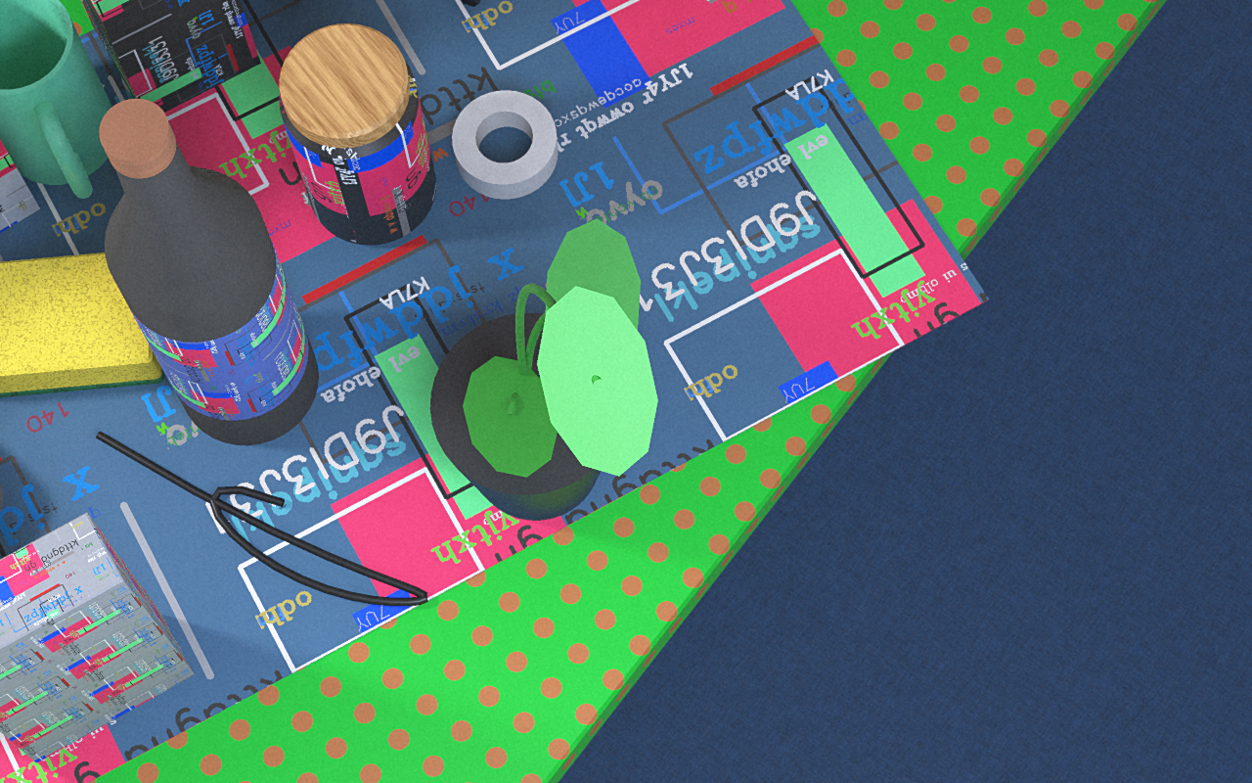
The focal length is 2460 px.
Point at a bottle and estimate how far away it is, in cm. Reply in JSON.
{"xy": [204, 285], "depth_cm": 114.2}
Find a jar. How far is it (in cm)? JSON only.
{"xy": [358, 133], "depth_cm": 124.1}
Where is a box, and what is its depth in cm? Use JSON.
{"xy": [76, 640], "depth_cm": 114.9}
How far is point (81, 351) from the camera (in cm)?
131.0
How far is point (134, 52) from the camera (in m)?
1.327
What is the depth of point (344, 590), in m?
1.291
